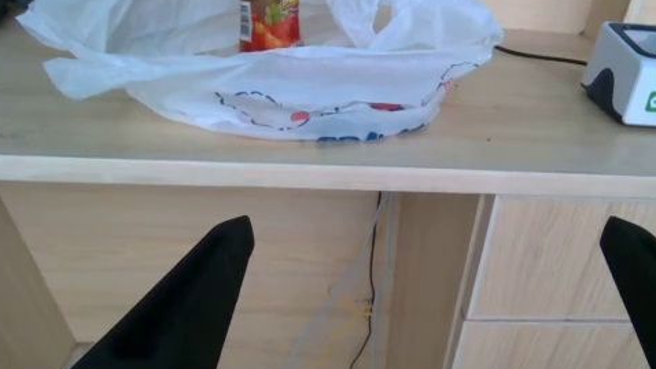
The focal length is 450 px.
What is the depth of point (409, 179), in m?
0.323
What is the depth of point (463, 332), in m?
0.434
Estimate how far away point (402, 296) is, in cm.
74.5
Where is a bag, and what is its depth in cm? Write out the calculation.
Position in the image: (275, 76)
Opposite edges: (44, 66), (479, 66)
Size in the image = 479 - 44 = 435 px
Physical size ~ 30.3 cm
Distance = focal length * physical size / size in the image = 450 * 30.3 / 435 = 31.3 cm
